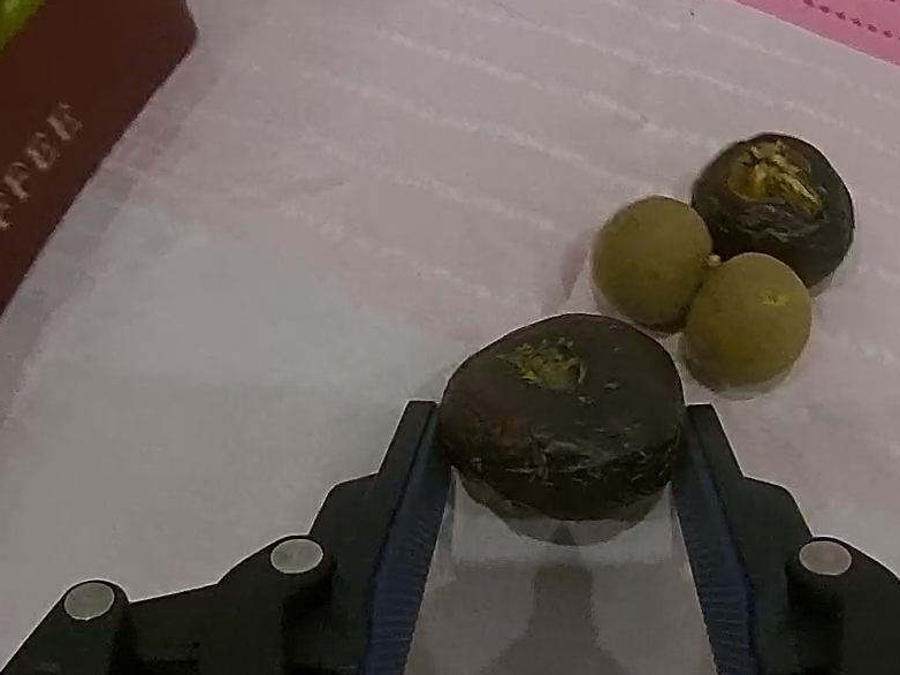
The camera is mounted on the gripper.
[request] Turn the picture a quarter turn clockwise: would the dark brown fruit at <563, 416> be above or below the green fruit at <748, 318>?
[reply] above
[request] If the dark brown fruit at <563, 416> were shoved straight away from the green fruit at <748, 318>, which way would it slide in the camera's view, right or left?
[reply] left
